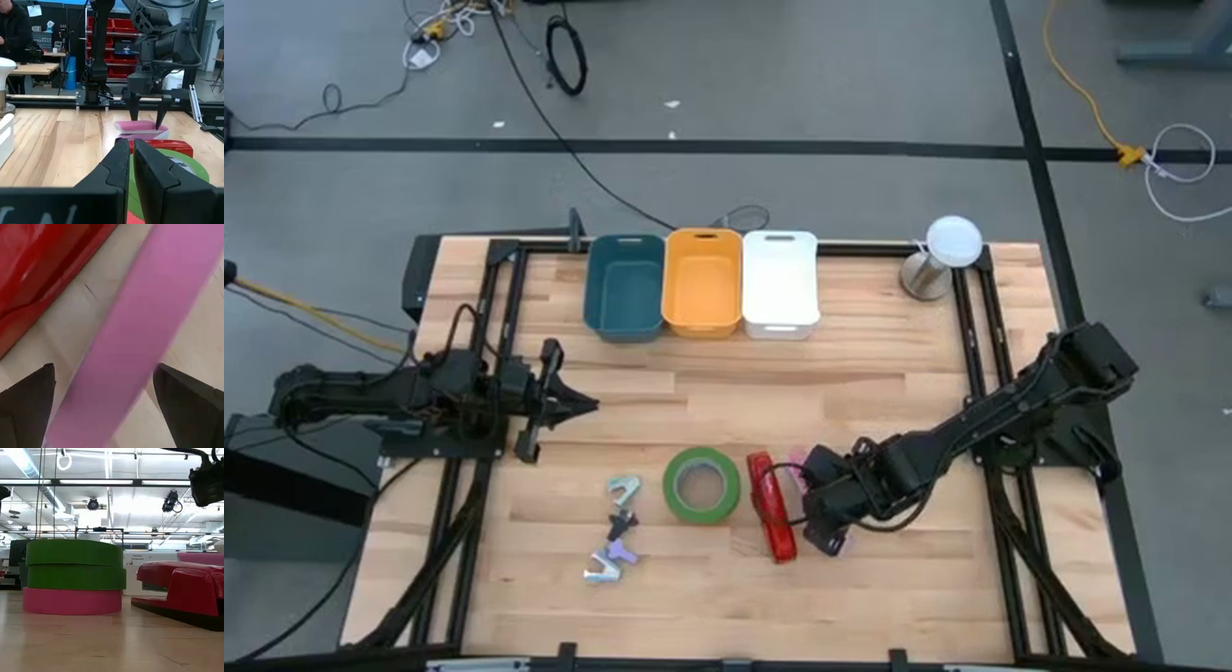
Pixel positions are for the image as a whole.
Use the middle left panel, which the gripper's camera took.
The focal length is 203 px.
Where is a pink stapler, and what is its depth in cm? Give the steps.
Position in the image: (150, 323)
Edges: (108, 316), (167, 348)
Size in the image = sqrt((167 - 108)^2 + (348 - 316)^2) = 67 px
Real size: about 3.1 cm
Distance from the camera = focal length * real size / size in the image = 203 * 3.1 / 67 = 9.4 cm
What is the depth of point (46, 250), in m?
0.106
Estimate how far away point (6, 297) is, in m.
0.113
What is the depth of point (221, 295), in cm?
15.0
